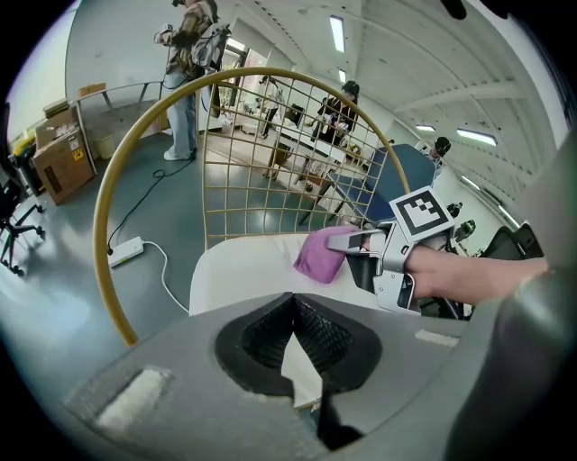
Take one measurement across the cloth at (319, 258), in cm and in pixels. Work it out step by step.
True span ≈ 11.0 cm
Opposite edges: (310, 278), (336, 226)
Span in the image = √((336 - 310)² + (278 - 226)²) = 58 px
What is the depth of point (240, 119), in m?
2.61
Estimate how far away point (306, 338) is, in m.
0.08
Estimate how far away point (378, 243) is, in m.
0.17
